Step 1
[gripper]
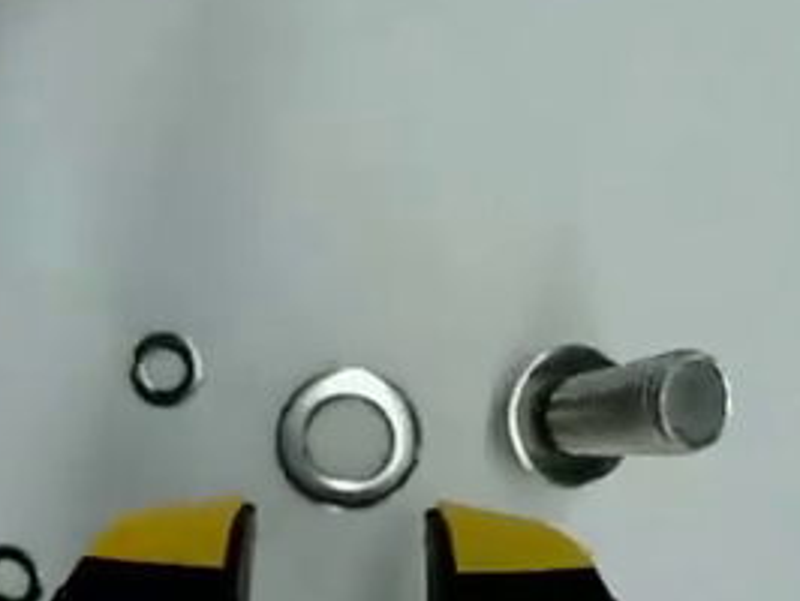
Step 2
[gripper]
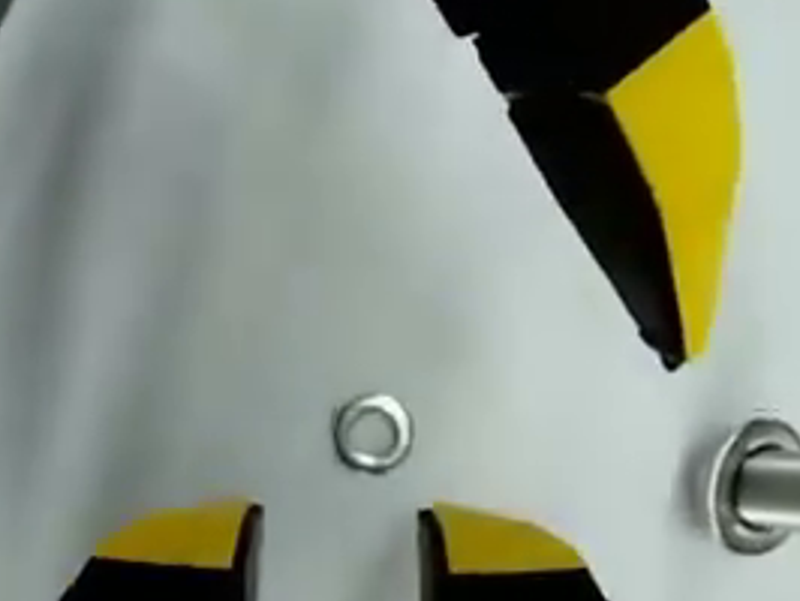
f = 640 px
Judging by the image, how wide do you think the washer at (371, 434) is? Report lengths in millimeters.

It's about 19 mm across.

